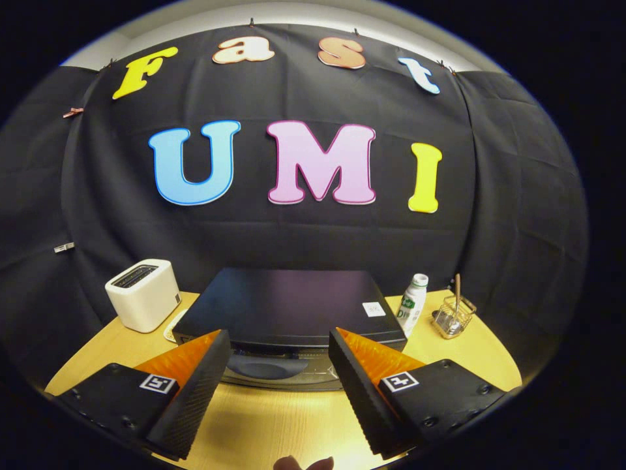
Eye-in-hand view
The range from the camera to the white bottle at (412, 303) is 42.0 centimetres.
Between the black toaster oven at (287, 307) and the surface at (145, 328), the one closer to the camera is the black toaster oven at (287, 307).
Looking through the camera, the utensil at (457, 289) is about 49.0 centimetres away.
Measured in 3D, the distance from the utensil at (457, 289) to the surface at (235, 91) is 93.6 centimetres.
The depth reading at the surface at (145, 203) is 55.2 centimetres.
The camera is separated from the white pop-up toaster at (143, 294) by 37.3 centimetres.
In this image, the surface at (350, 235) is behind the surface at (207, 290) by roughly 36.8 centimetres.
